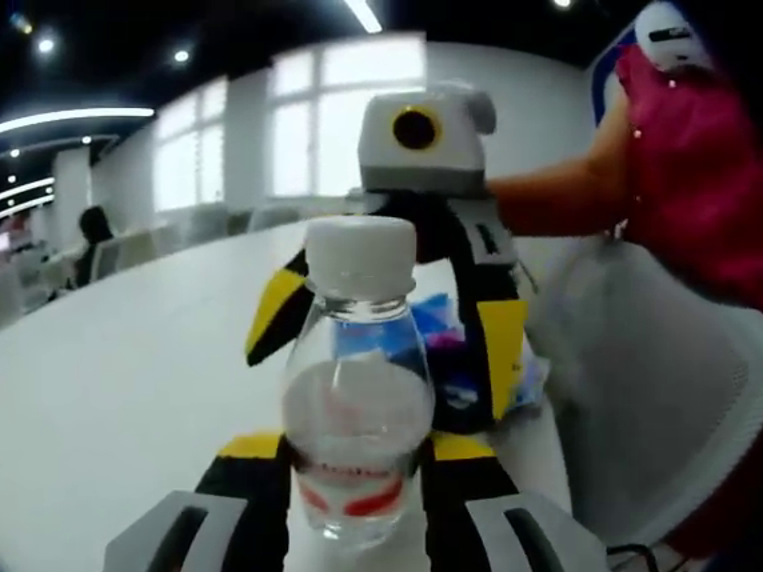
Query: How broad is the bottle near [358, 399]?
Result: About 4.9 cm.
